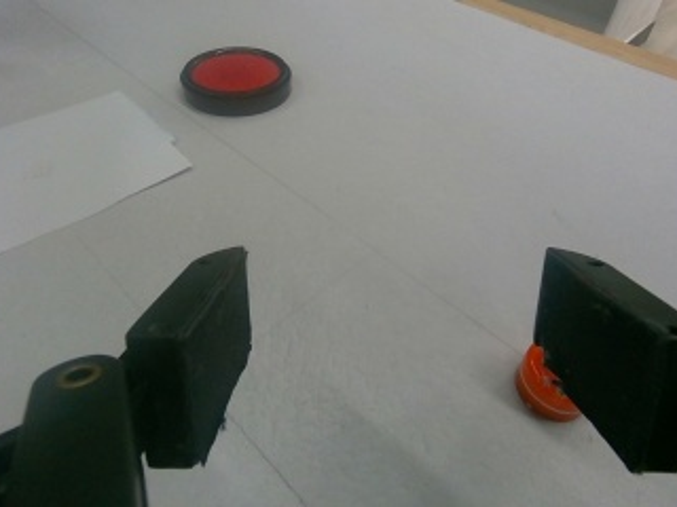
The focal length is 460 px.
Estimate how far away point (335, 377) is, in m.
0.17
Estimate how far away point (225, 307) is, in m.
0.08
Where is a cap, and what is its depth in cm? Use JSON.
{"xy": [538, 389], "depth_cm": 15.4}
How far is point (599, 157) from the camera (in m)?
0.27
